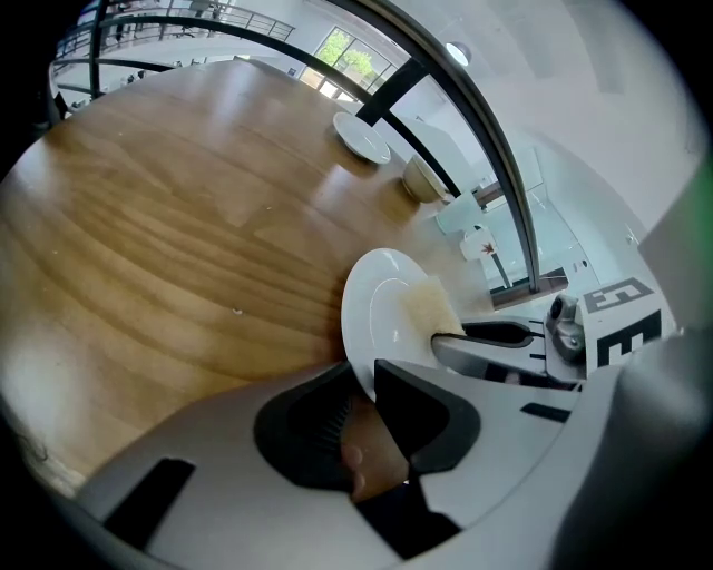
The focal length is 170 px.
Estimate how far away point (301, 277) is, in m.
0.110
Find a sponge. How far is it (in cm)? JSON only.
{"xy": [427, 303], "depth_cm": 15.6}
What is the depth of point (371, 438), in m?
0.098
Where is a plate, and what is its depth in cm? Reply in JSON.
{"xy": [358, 135], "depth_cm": 24.6}
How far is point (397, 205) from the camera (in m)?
0.245
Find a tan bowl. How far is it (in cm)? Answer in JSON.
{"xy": [421, 183], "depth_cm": 26.5}
